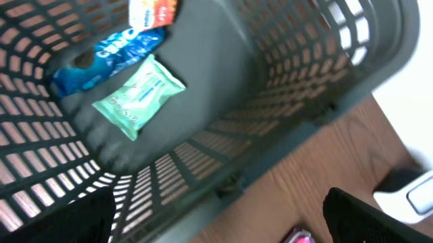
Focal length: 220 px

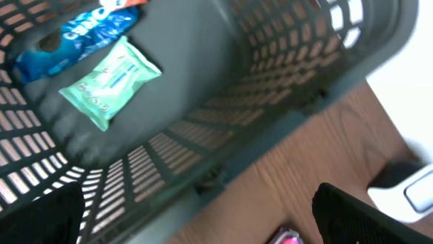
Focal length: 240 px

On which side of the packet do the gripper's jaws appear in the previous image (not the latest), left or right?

right

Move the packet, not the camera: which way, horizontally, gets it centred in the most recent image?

right

